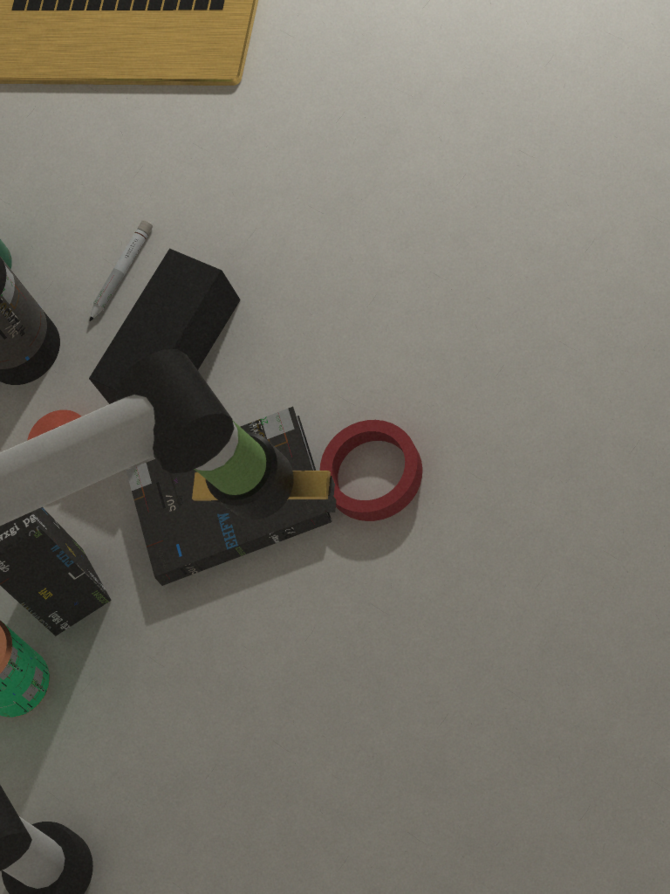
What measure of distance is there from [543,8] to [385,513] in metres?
0.613

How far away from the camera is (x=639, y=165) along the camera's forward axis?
239.7cm

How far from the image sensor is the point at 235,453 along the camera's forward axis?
70.57 inches

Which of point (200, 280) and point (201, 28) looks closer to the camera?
point (200, 280)

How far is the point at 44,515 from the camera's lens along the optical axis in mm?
2251

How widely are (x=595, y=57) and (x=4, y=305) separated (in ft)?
2.253

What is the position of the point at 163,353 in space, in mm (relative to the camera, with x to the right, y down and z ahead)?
(-130, -71, 1731)

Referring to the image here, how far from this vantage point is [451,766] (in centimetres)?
218.3

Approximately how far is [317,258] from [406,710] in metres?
0.520

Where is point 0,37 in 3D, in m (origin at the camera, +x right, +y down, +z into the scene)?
(-0.390, -0.478, 2.669)

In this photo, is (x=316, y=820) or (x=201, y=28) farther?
(x=201, y=28)

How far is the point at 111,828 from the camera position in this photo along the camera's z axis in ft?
7.370

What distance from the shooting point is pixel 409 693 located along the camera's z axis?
2224 millimetres

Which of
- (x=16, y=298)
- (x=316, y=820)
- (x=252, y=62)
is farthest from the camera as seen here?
(x=252, y=62)

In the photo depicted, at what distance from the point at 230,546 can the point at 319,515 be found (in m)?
0.096

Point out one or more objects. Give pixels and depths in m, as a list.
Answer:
- box (169, 319): 2.384 m

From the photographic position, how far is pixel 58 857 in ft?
7.196

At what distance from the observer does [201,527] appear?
2328 mm
